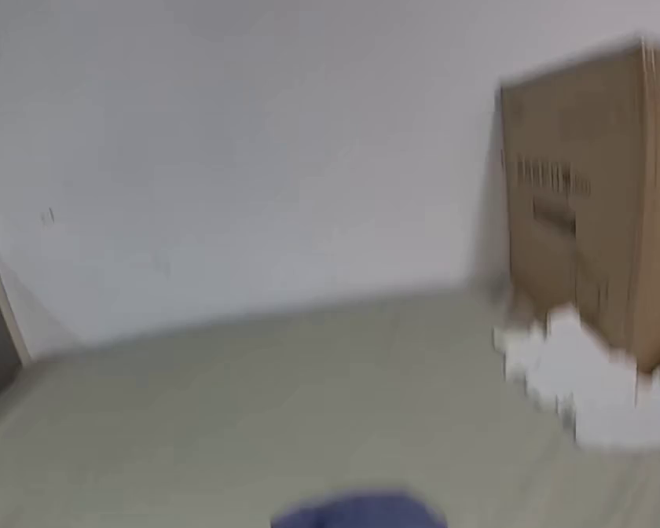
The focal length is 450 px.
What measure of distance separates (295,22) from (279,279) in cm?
65.1

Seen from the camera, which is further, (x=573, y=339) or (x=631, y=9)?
(x=631, y=9)

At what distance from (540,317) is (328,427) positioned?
0.519m

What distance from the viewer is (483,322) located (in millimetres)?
877

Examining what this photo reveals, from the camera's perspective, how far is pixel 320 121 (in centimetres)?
107.2

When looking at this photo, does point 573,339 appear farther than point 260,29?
No

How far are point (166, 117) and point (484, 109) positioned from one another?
2.575 ft

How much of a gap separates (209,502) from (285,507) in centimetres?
10.7

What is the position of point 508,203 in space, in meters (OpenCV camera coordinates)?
(0.442, -0.167, 1.071)

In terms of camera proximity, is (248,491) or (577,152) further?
(577,152)

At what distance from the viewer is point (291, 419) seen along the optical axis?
654 mm

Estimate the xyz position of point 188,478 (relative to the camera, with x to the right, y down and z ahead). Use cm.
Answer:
(-20.5, 28.4, 55.4)

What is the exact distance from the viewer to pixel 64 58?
3.437 feet

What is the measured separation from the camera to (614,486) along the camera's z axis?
38.4 cm

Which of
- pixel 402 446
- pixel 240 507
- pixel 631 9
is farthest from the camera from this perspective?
pixel 631 9

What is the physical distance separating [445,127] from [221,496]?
0.933m

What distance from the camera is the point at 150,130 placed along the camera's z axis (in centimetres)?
109.6

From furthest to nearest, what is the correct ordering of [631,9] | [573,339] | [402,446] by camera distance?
[631,9]
[573,339]
[402,446]

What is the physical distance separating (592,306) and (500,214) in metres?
0.496

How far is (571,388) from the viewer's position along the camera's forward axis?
0.541 meters

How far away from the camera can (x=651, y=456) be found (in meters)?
0.410

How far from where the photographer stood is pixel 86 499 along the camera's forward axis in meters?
0.535

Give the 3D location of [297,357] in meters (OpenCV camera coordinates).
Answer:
(-0.066, 0.180, 0.864)
